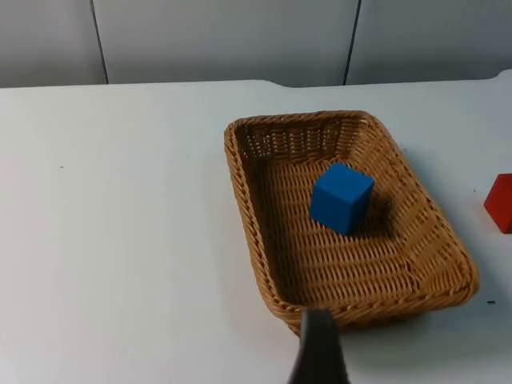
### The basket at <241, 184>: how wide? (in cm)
About 19.8cm

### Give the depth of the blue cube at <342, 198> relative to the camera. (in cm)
About 51.0cm

